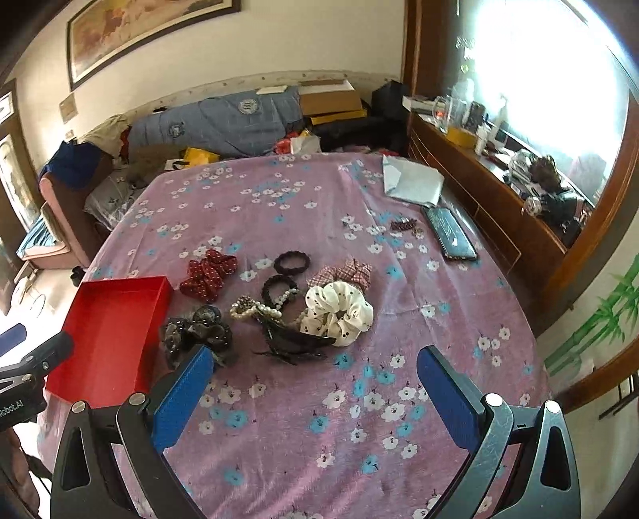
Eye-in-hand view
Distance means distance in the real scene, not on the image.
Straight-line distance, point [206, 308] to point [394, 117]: 57.2 inches.
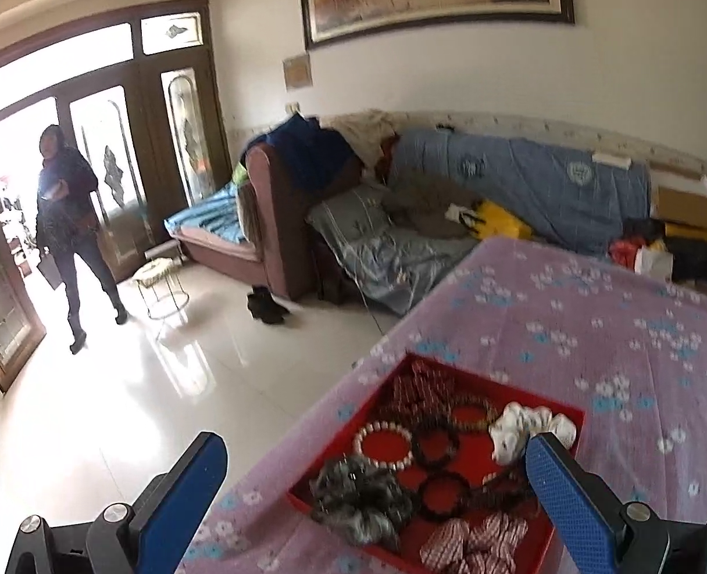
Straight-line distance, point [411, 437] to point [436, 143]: 73.4 inches.
